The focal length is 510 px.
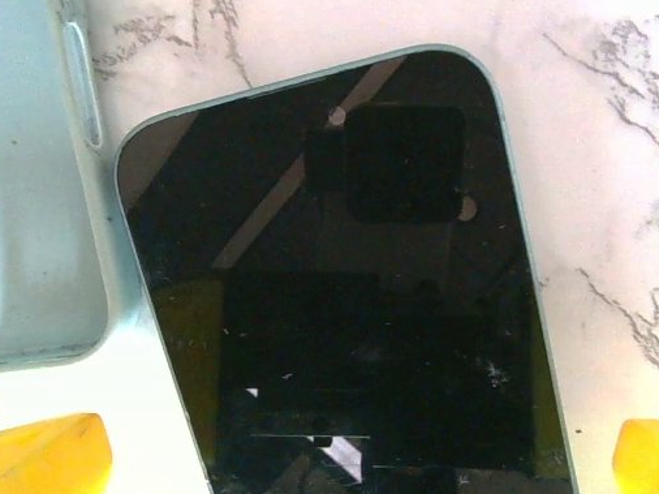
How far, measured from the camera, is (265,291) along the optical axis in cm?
9.8

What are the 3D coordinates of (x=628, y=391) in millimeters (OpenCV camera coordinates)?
(62, 30, 102)

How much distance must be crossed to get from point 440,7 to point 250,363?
0.253ft

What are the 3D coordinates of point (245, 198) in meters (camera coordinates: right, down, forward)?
(-0.015, -0.009, 0.096)

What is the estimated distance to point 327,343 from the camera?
3.85 inches

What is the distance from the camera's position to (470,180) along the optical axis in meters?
0.091

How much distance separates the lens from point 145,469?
113mm

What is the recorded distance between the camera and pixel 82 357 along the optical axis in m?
0.103

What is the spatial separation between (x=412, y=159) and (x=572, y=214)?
1.39 inches

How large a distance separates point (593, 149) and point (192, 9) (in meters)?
0.082

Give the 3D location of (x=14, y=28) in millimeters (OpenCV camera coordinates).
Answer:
(-61, -42, 102)

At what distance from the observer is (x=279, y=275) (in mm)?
97

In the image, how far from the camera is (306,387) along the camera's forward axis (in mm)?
100

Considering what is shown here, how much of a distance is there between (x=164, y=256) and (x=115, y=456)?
49 mm

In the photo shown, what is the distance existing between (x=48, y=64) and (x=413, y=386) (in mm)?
95

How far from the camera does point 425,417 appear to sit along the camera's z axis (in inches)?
3.88

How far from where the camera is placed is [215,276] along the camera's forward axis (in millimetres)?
98

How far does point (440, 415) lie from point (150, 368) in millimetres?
61
